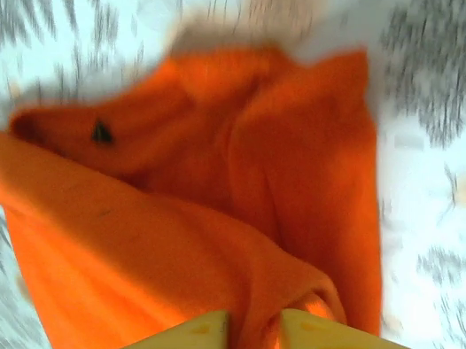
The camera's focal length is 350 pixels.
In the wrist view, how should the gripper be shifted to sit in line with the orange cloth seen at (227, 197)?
Adjust 1.2 centimeters left and 0.1 centimeters up.

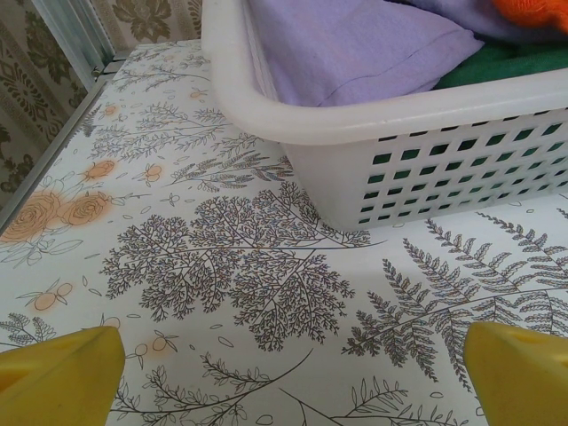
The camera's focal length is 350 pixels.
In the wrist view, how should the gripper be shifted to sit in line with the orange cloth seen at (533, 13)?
Adjust 10.7 centimeters right and 8.5 centimeters up.

